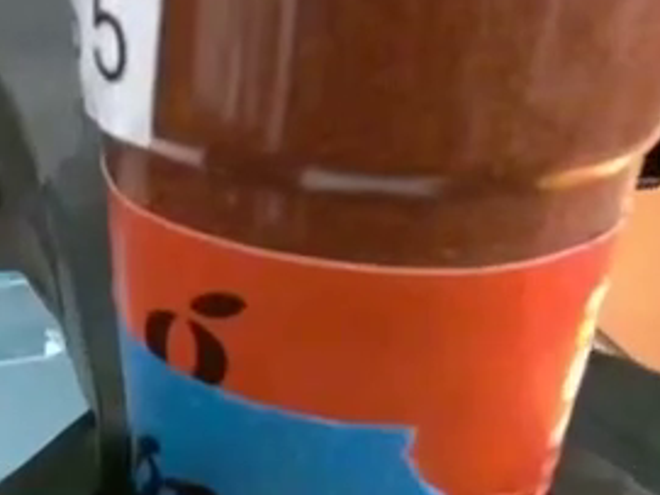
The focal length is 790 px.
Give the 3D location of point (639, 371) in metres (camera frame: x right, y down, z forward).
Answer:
(0.125, 0.052, 0.342)

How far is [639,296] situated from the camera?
42.0 centimetres

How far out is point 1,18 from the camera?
4.02 inches

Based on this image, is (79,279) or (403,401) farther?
(79,279)

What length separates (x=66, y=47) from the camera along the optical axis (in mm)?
104

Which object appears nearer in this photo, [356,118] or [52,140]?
[356,118]

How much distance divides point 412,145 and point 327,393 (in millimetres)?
19

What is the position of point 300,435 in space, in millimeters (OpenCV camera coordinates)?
(-2, 14, 59)

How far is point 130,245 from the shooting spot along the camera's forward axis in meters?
0.061

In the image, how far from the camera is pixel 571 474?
80 mm

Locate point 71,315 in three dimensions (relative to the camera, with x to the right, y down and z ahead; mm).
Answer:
(-33, 9, 96)

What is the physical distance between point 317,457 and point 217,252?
0.69 inches

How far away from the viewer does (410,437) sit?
0.060 m

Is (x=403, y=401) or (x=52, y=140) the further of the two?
(x=52, y=140)

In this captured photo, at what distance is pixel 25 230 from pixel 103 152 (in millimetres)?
73

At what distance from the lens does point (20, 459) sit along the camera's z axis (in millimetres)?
315

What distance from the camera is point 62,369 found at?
11.32 inches

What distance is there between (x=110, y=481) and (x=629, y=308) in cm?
39.6

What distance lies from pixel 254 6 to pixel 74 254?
5.2cm

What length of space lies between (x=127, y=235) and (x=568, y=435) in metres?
0.294

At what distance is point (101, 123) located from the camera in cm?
5.8
